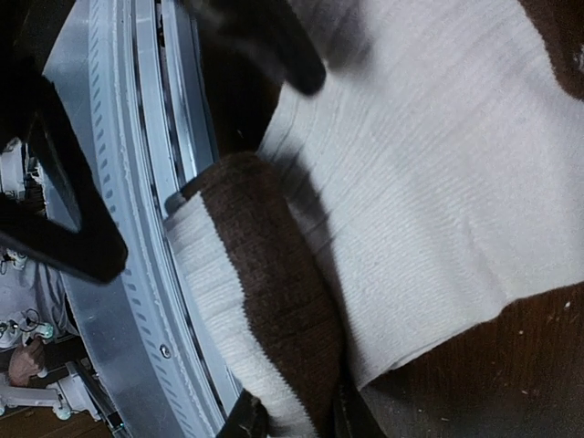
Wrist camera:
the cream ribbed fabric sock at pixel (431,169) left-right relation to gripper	right
